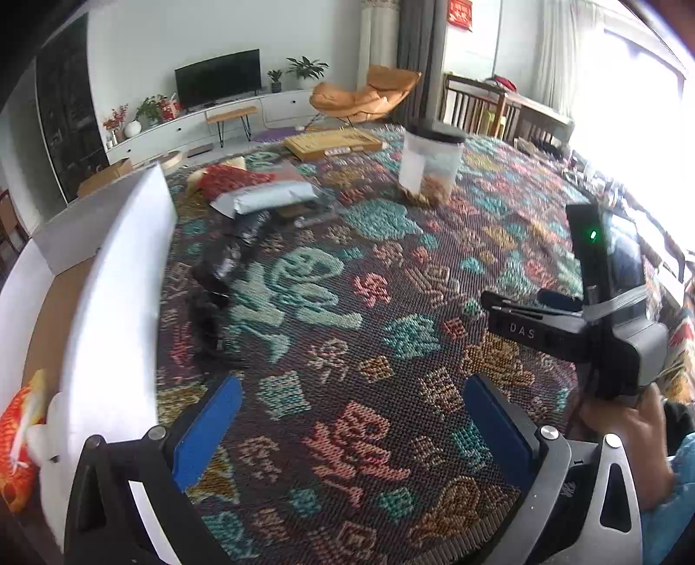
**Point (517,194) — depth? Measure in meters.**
Around 0.431 m.

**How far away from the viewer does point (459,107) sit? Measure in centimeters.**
Looks like 188.7 cm.

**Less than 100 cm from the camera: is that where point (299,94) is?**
no

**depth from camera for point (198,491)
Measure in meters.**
The camera is 0.133 m from point (198,491).

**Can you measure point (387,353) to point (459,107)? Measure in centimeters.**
Close to 267.9 cm.

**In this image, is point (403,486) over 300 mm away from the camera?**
no

